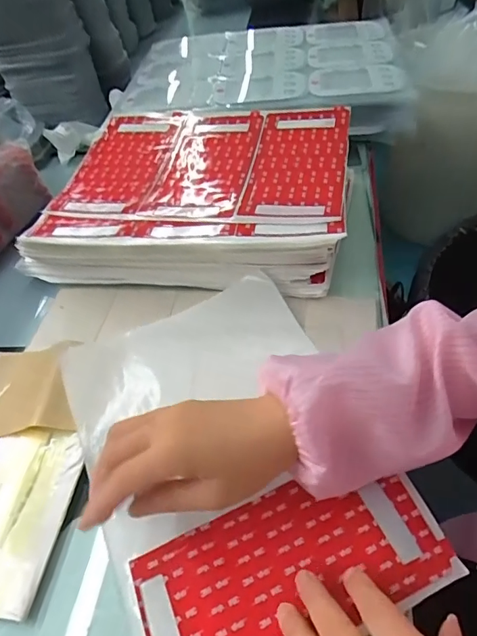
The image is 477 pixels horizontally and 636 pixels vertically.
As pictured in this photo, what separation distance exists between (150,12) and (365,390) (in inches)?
45.47

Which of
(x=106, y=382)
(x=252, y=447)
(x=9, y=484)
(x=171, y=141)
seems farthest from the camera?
(x=171, y=141)

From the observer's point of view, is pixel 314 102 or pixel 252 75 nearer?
pixel 314 102

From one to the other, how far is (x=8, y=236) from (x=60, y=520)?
14.92 inches

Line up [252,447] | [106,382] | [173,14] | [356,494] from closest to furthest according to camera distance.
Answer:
[252,447] < [356,494] < [106,382] < [173,14]

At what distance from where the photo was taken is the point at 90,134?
766mm

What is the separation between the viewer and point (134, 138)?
1.922 feet

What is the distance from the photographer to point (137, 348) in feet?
1.446

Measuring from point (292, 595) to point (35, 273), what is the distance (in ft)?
1.369

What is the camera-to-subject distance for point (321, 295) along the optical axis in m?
0.458

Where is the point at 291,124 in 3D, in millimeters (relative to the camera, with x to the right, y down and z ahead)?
(64, -228, 556)

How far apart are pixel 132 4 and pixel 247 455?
1.106 meters

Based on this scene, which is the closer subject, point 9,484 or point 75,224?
point 9,484

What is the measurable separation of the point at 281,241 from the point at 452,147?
44.05 inches

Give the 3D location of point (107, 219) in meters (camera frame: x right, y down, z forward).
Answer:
(-0.132, -0.099, 0.480)

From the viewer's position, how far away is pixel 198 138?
1.858 feet

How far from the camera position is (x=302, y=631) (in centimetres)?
25.4

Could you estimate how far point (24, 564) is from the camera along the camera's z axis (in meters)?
0.326

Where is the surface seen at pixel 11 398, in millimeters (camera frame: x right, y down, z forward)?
(-205, 73, 425)

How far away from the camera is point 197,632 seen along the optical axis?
284 millimetres

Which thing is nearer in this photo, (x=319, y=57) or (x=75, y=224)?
(x=75, y=224)

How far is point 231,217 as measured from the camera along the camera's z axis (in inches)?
17.78

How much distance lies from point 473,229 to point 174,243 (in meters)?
0.635
